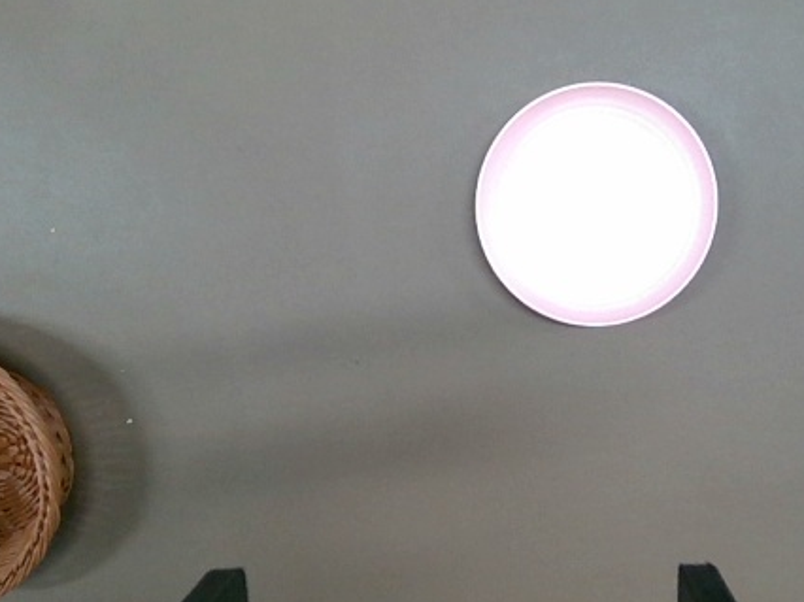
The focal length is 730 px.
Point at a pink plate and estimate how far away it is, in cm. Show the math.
Position in the image: (597, 185)
Opposite edges: (596, 83), (596, 325)
Span in pixels = 325 - 83 = 242 px
Real span ≈ 19.7 cm
Depth = focal length × real span / span in pixels = 730 × 19.7 / 242 = 59.4 cm
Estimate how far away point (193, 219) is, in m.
0.629
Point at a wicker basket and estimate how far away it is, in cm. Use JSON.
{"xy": [27, 433], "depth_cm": 58.5}
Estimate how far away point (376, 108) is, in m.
0.613
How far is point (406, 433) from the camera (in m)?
0.650
